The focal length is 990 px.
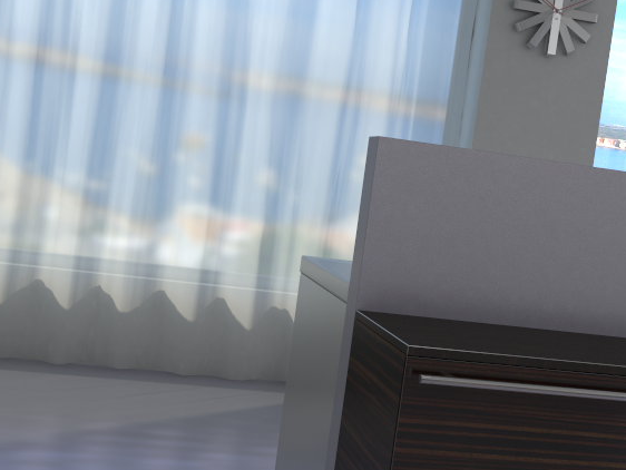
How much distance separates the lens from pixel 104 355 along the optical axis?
534 cm

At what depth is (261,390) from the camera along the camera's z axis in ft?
17.4

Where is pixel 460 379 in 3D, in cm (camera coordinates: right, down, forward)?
(31, 30, 204)

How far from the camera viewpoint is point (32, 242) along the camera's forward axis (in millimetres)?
5226

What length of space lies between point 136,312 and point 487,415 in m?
3.49

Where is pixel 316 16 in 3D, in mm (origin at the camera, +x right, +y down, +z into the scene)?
(22, -1207, 5450)

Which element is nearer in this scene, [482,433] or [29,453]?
[482,433]

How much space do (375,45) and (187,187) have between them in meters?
1.31

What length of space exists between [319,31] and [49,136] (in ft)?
5.11

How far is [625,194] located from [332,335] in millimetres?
883

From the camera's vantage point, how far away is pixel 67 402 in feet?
14.9

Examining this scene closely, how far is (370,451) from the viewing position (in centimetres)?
225

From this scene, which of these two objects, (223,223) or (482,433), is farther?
(223,223)

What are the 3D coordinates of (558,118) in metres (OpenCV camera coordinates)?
(1.41, -0.67, 5.64)

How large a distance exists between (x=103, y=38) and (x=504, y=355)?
3640 mm

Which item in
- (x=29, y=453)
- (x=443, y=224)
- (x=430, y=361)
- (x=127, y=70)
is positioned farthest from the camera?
(x=127, y=70)

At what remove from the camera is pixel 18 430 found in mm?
4023

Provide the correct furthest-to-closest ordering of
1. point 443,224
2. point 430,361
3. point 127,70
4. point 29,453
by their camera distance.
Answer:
point 127,70
point 29,453
point 443,224
point 430,361

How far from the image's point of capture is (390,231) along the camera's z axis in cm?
253

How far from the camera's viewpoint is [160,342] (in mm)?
5413

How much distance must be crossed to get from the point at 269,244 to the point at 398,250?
2935 millimetres

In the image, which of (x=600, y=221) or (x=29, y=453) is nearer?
(x=600, y=221)

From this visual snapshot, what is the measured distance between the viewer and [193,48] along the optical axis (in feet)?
17.5
